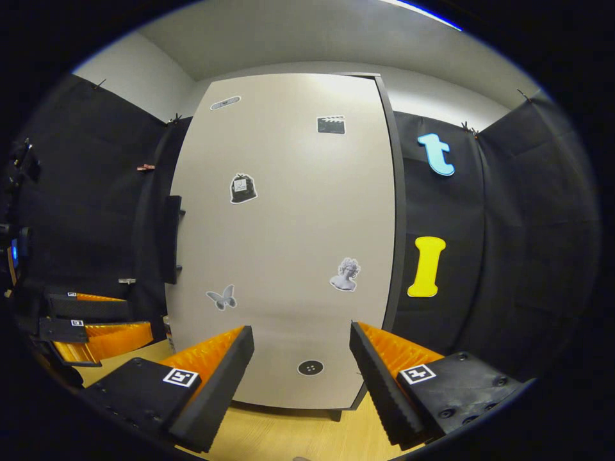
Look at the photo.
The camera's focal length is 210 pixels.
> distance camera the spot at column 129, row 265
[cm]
The camera is 69.7 centimeters from the spot at column 129, row 265.
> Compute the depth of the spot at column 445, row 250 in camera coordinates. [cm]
Approximately 76.9 centimeters.
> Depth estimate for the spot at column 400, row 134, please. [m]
Close to 0.832 meters.
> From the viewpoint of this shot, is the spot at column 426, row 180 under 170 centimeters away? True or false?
true
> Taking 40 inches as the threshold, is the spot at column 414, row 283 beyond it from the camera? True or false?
false
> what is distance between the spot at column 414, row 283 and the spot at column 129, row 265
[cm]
I get 131.8 centimeters.
